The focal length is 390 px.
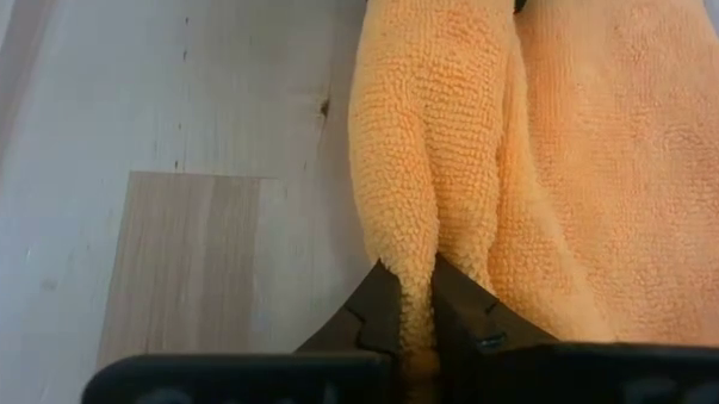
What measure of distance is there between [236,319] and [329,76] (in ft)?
0.267

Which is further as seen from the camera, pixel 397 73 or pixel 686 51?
pixel 686 51

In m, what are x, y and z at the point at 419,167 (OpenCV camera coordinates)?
(0.016, -0.009, 0.101)

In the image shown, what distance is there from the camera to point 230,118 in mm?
122

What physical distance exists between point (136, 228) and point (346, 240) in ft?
0.197

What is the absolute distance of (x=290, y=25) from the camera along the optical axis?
0.132m

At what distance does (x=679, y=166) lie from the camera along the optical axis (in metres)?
0.137

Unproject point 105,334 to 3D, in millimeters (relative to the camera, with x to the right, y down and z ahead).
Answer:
(-68, 35, 103)

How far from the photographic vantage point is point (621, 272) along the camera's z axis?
124 millimetres

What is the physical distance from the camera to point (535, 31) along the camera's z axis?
141 millimetres

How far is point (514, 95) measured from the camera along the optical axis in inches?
4.97

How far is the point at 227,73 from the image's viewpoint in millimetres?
125

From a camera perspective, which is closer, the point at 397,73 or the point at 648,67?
the point at 397,73

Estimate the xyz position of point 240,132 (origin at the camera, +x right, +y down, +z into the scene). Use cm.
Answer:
(-3.7, -2.2, 12.1)

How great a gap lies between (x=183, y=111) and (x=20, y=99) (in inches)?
1.78

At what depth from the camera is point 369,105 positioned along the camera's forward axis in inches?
4.14

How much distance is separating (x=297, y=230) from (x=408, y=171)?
39 millimetres

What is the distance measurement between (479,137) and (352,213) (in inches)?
1.71

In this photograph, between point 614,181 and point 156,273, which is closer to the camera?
point 156,273

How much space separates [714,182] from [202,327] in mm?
178

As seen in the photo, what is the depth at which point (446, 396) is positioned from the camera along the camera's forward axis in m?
0.079
